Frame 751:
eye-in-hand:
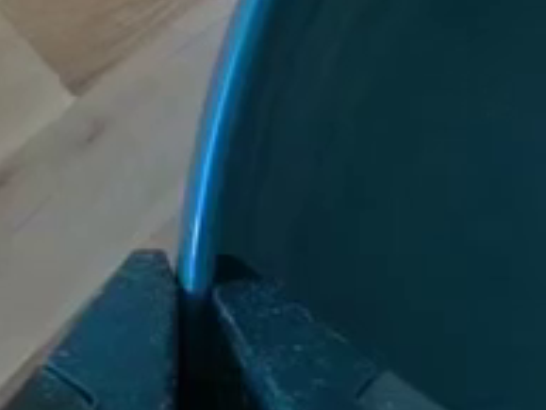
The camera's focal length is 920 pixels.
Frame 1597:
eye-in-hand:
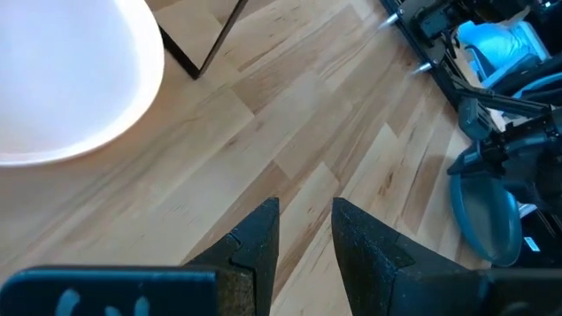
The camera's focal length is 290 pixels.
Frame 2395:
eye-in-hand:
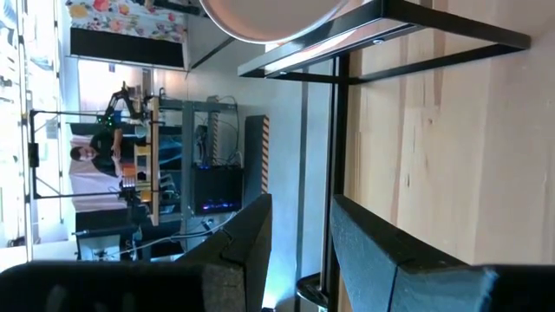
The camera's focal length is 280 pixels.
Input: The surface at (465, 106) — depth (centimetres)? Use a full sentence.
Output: Measured from the camera, the surface at (465, 106) is 27.6 cm away.
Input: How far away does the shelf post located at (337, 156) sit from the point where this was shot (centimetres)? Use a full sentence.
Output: The shelf post located at (337, 156) is at a depth of 42.2 cm.
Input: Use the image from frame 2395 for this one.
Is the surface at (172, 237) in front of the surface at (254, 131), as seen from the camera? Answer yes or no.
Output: No
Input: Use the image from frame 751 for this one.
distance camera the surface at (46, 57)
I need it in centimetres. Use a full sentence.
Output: The camera sees the surface at (46, 57) at a depth of 26.7 cm.
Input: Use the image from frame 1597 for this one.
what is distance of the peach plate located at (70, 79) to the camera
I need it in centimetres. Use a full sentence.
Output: The estimated depth of the peach plate located at (70, 79) from the camera is 21.5 cm.
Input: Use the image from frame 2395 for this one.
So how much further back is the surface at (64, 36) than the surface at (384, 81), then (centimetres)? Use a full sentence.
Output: The additional distance from the camera to the surface at (64, 36), beyond the surface at (384, 81), is 347.5 cm.
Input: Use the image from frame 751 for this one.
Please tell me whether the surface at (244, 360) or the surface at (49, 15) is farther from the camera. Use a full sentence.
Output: Between the surface at (244, 360) and the surface at (49, 15), the object deeper in the scene is the surface at (49, 15).
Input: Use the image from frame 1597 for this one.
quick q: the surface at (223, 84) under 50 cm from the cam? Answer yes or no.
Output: Yes
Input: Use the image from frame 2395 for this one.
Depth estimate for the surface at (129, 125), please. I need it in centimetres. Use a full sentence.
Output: The range from the camera to the surface at (129, 125) is 331.1 cm.
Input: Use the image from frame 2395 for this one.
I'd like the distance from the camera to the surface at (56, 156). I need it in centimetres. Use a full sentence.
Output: From where the picture was taken, the surface at (56, 156) is about 335.9 cm away.
